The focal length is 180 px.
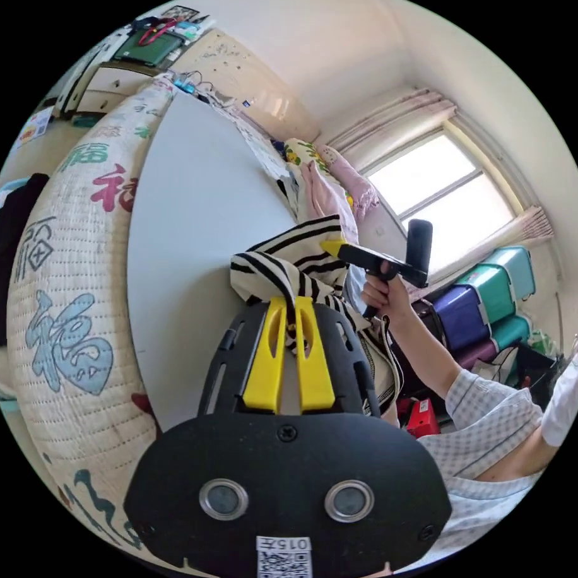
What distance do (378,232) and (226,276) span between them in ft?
6.18

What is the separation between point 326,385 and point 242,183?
1.434 feet

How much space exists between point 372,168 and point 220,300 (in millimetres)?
2458

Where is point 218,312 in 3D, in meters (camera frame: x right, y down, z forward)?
(-0.068, 0.022, 0.162)

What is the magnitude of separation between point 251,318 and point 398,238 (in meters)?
1.95

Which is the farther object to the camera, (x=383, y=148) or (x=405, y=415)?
(x=383, y=148)

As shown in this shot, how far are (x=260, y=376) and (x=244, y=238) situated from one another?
9.01 inches

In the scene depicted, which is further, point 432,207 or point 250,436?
point 432,207

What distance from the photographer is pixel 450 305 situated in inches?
35.91

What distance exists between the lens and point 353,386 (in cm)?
6.3

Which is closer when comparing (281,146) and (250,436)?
(250,436)

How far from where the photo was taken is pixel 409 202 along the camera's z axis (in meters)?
1.65

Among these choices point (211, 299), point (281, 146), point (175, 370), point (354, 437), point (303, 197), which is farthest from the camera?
point (281, 146)

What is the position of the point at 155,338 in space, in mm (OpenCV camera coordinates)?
(-97, 35, 104)

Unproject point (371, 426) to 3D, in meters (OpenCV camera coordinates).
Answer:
(0.027, 0.045, 0.043)

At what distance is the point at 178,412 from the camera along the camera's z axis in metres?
0.09

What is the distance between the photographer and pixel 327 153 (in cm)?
142.4

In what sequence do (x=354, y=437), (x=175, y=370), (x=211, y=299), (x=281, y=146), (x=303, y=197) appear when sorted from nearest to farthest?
(x=354, y=437)
(x=175, y=370)
(x=211, y=299)
(x=303, y=197)
(x=281, y=146)

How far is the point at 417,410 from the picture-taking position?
0.71m

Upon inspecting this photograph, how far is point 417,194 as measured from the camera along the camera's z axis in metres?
1.58

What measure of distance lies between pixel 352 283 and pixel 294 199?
38.6 centimetres

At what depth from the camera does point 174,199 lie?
18.3cm

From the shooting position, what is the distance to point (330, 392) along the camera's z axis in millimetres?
62
